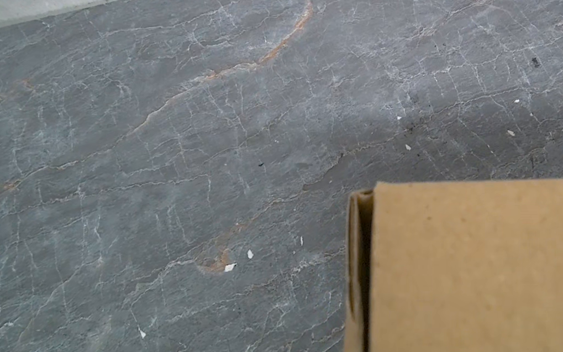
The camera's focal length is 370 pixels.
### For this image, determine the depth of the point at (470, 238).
around 2.4 inches

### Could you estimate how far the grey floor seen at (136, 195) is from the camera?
around 11.7 inches

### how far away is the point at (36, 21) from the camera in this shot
around 16.7 inches

